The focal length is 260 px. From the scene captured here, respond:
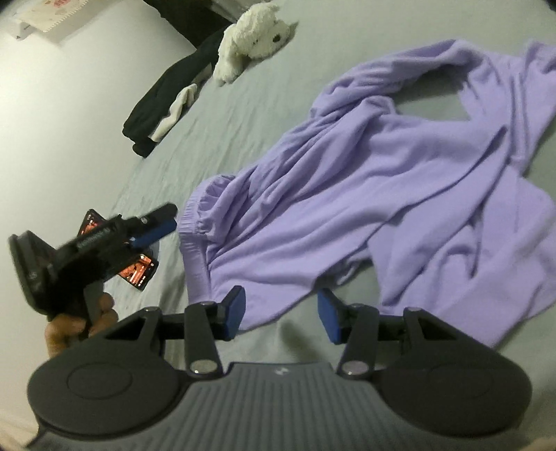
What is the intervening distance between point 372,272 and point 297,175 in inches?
3.92

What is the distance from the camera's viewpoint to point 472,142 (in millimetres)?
124

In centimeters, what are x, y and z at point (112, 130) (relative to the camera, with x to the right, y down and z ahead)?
(-123.9, -73.9, 152.2)

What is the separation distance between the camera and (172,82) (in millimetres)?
804

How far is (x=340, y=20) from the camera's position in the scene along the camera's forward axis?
0.345 metres

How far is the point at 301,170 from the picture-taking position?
20.8cm

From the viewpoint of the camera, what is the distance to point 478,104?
13.5 cm

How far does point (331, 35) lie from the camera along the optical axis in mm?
337

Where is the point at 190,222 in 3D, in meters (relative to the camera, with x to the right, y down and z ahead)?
(-0.090, -0.008, 0.252)

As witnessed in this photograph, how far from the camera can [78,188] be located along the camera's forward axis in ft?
4.437

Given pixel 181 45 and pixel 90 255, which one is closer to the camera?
pixel 90 255

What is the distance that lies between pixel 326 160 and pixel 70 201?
1.822m

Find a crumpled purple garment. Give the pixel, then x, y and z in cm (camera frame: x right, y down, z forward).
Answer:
(382, 194), at (6.9, -2.4, 16.4)

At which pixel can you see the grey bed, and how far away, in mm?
[278, 90], 361 mm

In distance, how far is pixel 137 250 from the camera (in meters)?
0.236

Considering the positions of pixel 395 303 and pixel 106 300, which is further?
pixel 106 300

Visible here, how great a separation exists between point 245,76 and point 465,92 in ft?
1.595

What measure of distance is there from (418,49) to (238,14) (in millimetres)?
2651

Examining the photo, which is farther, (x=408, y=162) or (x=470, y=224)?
(x=408, y=162)
